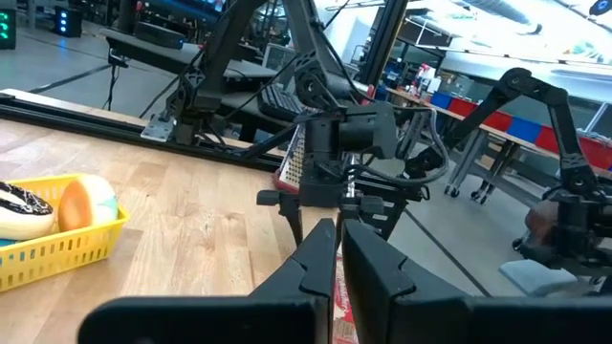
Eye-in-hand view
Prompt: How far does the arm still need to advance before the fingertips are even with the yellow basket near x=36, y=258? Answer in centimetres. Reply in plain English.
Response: In the pointing direction, the distance still to close between the jaws and the yellow basket near x=36, y=258 is 13.7cm.

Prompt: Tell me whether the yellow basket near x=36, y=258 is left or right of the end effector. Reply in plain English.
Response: In this image, the yellow basket near x=36, y=258 sits on the gripper's left.

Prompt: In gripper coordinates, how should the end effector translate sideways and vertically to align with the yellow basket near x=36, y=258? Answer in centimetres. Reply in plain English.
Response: Aligning the claw with the yellow basket near x=36, y=258 in gripper coordinates takes 25.6cm to the left and 10.9cm down.

